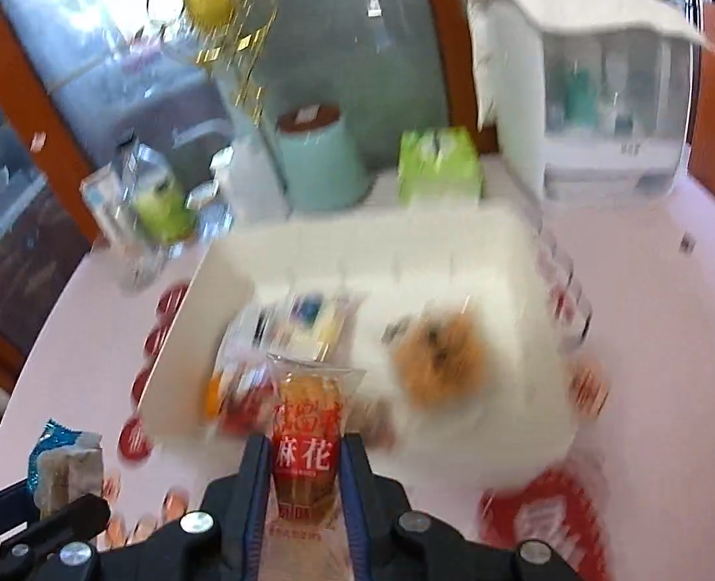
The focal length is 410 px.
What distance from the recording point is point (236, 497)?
82 mm

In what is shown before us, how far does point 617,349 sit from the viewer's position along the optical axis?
0.326m

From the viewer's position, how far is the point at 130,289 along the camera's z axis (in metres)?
0.532

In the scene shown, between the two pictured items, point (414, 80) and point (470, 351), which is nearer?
point (470, 351)

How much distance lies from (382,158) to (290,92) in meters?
0.181

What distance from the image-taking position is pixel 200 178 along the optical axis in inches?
24.03

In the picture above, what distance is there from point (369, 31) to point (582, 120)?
306 millimetres

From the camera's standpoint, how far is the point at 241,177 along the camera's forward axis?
1.670 ft

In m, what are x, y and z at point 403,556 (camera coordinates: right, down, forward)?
(0.011, 0.053, 0.069)

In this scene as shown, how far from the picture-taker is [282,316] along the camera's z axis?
15.28 inches

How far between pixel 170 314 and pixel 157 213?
0.516ft

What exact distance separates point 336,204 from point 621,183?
394mm

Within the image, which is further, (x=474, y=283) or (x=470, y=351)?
(x=474, y=283)

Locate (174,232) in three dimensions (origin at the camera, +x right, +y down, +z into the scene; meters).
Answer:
(-0.268, -0.092, 0.550)

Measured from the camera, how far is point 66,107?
47.7cm

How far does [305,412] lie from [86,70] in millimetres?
637

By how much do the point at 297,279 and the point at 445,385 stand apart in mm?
222

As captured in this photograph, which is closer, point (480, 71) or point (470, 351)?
point (470, 351)

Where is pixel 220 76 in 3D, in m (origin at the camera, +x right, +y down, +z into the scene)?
(-0.186, -0.320, 0.505)

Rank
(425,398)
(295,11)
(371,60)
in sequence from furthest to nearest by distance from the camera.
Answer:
(371,60) > (295,11) > (425,398)

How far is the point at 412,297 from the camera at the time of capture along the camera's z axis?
41.4cm

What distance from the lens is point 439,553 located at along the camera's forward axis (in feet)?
0.212

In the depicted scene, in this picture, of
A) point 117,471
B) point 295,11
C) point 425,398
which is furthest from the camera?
point 295,11
